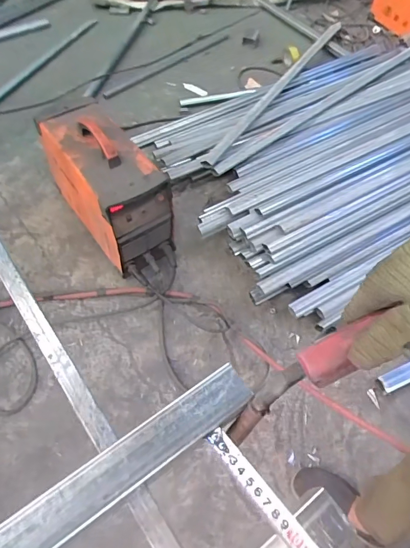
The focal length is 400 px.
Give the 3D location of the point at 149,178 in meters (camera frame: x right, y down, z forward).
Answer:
(-0.154, -0.264, 1.124)

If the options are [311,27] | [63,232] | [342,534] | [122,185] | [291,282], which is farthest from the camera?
[311,27]

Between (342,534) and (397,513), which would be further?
(397,513)

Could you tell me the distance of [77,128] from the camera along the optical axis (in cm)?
115.3

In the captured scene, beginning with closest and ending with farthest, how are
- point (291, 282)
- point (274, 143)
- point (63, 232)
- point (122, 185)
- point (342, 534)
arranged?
1. point (342, 534)
2. point (122, 185)
3. point (291, 282)
4. point (63, 232)
5. point (274, 143)

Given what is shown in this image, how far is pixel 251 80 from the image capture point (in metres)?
1.816

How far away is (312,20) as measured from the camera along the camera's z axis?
7.079 feet

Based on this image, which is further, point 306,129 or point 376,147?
point 306,129

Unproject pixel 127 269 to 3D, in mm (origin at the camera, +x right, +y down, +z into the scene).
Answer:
(-244, -15, 1266)

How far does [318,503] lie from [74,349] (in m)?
0.932

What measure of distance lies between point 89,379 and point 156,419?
82.6 centimetres

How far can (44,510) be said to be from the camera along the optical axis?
12.25 inches

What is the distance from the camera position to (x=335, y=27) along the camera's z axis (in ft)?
6.841

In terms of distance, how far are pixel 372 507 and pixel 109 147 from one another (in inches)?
40.97

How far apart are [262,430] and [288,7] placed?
7.254ft

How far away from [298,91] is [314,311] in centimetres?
102.7

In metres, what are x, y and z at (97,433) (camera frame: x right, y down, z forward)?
(-0.093, 0.137, 0.349)

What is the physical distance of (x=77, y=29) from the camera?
6.446 ft

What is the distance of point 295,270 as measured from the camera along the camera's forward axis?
1.216 meters

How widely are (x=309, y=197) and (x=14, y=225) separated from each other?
0.988 m

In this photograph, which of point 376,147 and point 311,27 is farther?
point 311,27

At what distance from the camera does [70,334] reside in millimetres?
1157

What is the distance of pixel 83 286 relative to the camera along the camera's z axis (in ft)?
4.098
